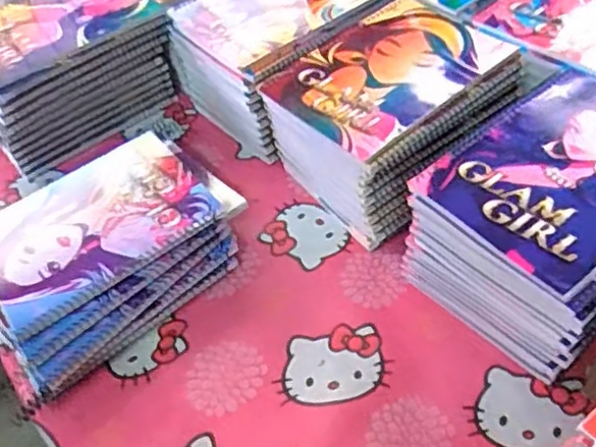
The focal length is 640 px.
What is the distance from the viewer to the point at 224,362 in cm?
54.9

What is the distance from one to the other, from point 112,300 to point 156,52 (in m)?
0.314

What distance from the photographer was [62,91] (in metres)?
0.688

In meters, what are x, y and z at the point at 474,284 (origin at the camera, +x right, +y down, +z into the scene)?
(0.138, 0.048, 0.500)

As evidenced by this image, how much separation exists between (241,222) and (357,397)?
0.217m

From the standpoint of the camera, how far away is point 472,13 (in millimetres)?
638

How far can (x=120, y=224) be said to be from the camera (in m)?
0.584

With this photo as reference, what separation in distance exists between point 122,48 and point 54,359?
1.122ft

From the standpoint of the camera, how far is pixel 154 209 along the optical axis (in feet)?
1.951

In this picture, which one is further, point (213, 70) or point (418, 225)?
point (213, 70)

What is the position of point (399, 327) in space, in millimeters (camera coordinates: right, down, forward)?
(87, 89, 549)

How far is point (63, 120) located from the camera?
71.2cm

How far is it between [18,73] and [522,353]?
544 mm

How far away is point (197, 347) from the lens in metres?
0.561

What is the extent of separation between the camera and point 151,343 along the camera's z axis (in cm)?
57.1

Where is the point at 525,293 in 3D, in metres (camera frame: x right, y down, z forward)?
(0.161, 0.050, 0.451)

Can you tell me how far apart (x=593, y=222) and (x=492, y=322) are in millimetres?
108

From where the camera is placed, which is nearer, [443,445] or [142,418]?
[443,445]

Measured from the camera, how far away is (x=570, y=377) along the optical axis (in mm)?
503

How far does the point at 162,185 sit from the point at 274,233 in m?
0.117

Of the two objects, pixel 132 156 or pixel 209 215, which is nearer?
pixel 209 215

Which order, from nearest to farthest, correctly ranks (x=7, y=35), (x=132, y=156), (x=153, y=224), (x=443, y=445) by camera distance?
(x=443, y=445) → (x=153, y=224) → (x=132, y=156) → (x=7, y=35)

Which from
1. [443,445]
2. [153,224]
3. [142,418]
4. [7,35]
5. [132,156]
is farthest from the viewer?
[7,35]
